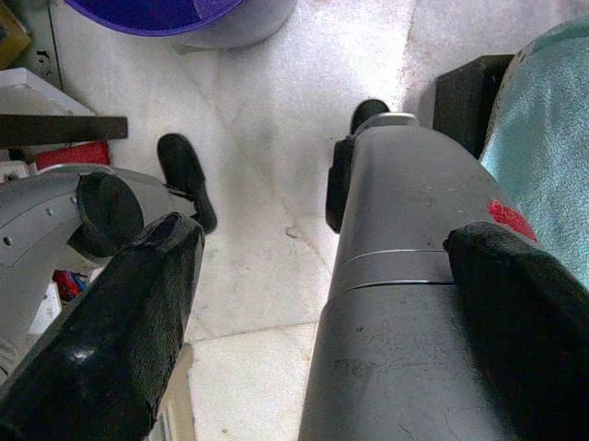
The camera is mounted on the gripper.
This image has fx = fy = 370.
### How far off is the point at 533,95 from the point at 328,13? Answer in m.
Roughly 0.370m.

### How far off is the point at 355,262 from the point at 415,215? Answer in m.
Roughly 0.030m.

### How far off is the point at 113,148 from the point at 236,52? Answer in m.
Roughly 0.270m.

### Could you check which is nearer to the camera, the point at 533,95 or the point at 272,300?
It looks like the point at 533,95 is nearer.

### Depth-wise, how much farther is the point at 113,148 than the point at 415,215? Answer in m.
The point at 113,148 is farther by 0.514m.

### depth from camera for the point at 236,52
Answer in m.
0.588m from the camera.

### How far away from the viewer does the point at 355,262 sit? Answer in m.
I'd estimate 0.130m.

